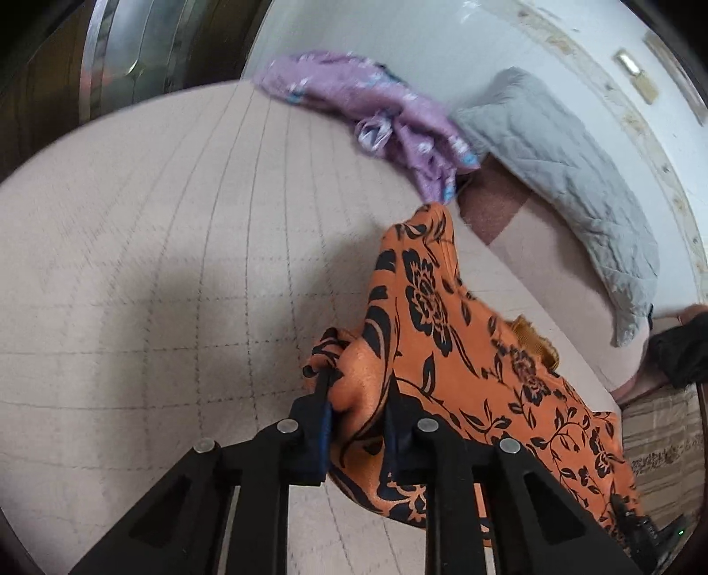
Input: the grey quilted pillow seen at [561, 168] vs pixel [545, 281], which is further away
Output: Pixel [545, 281].
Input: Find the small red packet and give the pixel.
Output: Small red packet not found.
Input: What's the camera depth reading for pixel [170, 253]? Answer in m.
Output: ~0.177 m.
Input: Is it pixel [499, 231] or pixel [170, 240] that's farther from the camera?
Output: Pixel [499, 231].
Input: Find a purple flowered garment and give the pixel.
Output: [389, 119]
